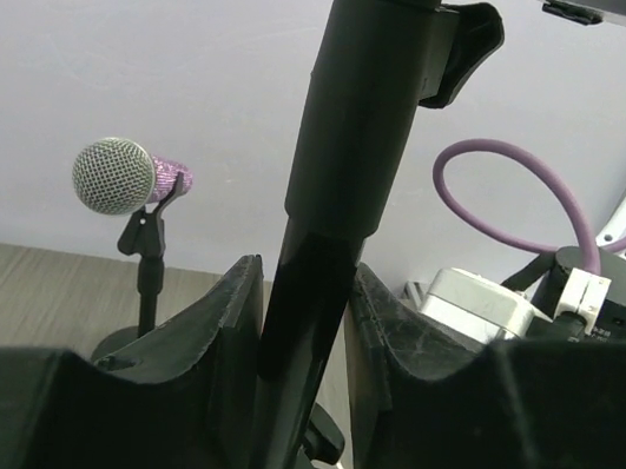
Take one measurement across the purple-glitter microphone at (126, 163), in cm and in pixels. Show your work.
True span ≈ 4.5 cm
Endpoints: (117, 138), (142, 206)
Apparent span = √((142 - 117)² + (206 - 138)²) = 72 px
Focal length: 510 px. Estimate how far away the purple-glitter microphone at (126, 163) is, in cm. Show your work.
Distance from the camera = focal length · true span / apparent span = 510 · 4.5 / 72 = 31.9 cm
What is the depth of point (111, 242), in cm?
71.2
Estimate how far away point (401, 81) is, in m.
0.091
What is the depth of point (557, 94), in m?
0.668
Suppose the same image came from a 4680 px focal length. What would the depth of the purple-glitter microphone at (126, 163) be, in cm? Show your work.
Distance from the camera = focal length · true span / apparent span = 4680 · 4.5 / 72 = 292.5 cm
